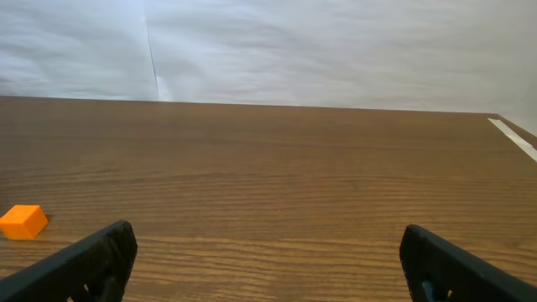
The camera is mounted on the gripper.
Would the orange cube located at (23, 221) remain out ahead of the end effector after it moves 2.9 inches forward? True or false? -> True.
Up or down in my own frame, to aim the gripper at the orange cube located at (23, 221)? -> Down.
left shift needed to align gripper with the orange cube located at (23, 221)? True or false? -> True.
